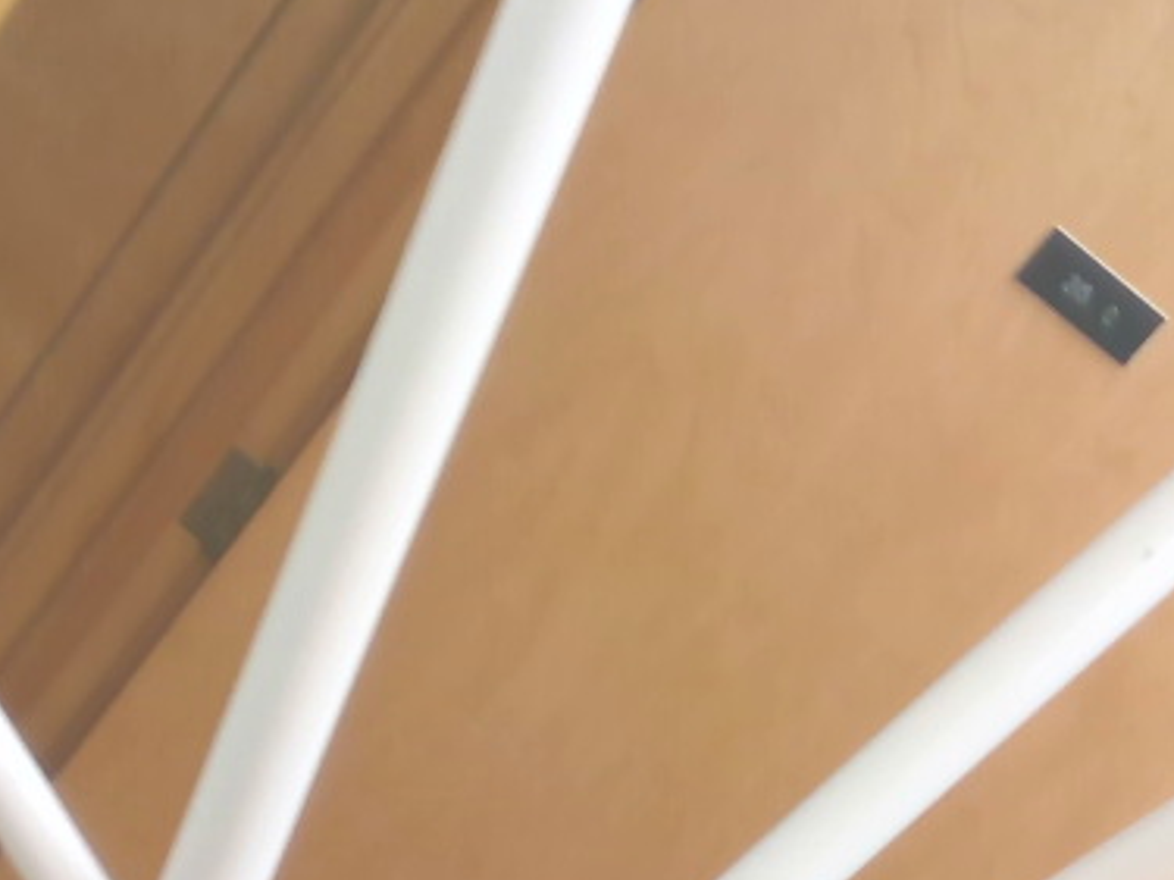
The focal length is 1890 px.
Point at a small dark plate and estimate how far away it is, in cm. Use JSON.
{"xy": [1094, 292], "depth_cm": 151.0}
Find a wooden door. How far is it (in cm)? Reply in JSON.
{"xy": [884, 386], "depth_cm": 152.0}
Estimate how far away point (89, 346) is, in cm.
156.1
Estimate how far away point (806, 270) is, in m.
1.481
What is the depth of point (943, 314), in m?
1.502
